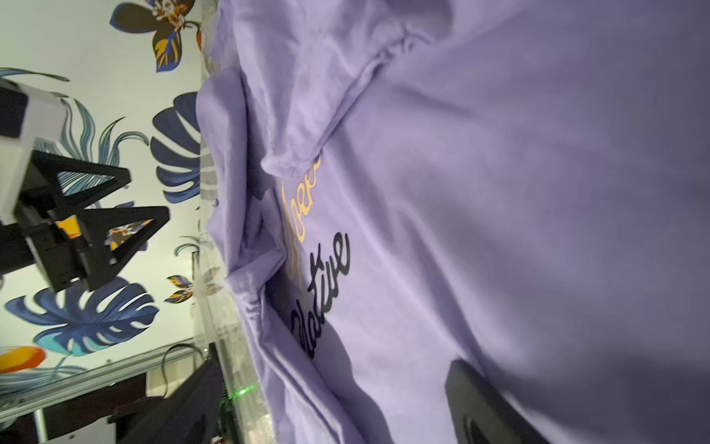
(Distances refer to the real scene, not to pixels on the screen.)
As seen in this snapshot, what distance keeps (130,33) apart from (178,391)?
49.1cm

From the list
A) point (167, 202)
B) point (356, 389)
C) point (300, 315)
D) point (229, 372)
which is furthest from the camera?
point (167, 202)

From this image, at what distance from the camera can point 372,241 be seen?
0.12 metres

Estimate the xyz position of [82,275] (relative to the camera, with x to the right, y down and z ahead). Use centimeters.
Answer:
(-24.3, 4.5, 23.4)

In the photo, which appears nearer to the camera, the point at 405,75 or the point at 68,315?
the point at 405,75

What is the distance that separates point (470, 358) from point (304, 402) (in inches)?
4.68

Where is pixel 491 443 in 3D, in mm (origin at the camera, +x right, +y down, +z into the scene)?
(35, 53, 75)

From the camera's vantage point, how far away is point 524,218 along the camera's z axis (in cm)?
7.4

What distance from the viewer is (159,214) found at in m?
0.29

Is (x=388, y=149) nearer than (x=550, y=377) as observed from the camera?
No

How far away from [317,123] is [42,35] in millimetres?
458

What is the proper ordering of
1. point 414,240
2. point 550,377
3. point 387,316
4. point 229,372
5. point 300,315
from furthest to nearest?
point 229,372 > point 300,315 > point 387,316 > point 414,240 > point 550,377

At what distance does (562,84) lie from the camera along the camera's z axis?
0.207 feet

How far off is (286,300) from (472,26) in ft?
0.62

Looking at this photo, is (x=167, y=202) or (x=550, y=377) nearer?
(x=550, y=377)

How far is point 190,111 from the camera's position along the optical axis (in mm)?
464

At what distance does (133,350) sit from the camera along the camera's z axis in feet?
2.17

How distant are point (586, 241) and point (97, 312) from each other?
0.78 m

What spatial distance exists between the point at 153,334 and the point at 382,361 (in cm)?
77.4

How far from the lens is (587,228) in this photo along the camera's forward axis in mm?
66

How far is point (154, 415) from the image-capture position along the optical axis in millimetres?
69

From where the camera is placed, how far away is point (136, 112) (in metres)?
0.42

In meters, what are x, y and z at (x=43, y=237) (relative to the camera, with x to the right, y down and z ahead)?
(-0.252, 0.012, 0.209)
